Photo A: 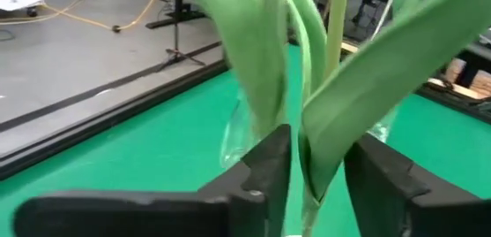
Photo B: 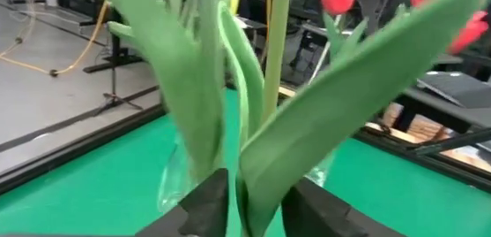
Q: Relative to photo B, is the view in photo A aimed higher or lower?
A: Lower
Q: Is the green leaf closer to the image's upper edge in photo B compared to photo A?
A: No
